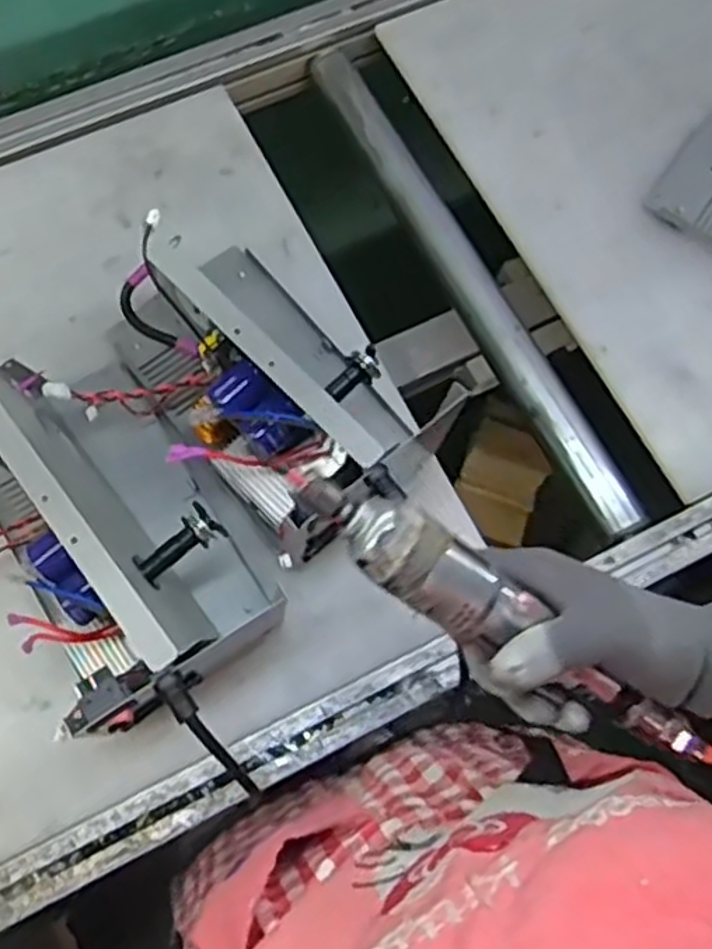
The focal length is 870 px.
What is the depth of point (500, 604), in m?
0.41
